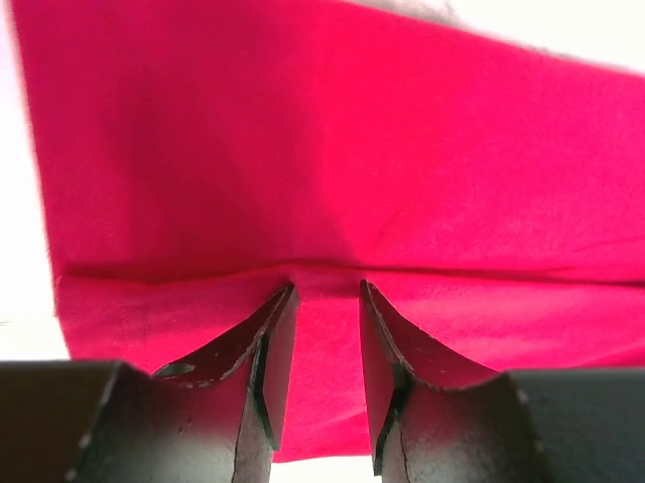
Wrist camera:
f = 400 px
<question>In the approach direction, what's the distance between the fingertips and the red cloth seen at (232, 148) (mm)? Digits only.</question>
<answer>12</answer>
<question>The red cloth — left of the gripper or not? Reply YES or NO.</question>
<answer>YES</answer>
